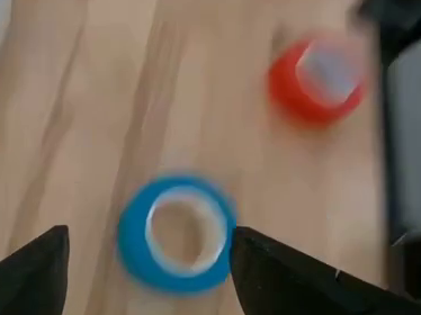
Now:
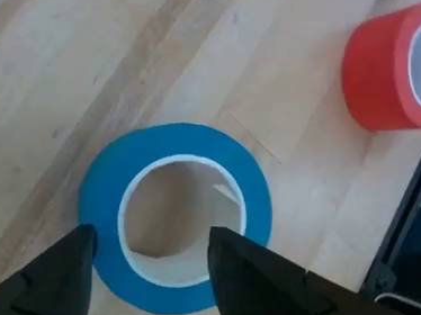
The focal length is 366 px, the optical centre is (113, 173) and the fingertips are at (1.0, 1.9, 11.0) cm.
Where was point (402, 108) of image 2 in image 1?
[324, 105]
